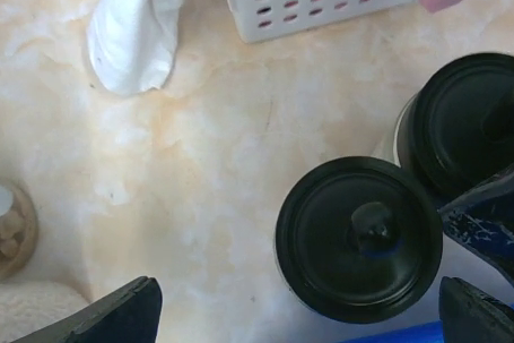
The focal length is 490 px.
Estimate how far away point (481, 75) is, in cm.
18.5
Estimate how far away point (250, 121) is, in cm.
29.3
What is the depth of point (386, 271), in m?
0.17
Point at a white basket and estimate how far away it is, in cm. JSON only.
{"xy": [287, 0], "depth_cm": 25.5}
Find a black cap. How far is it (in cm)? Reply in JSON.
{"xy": [357, 224], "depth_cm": 14.1}
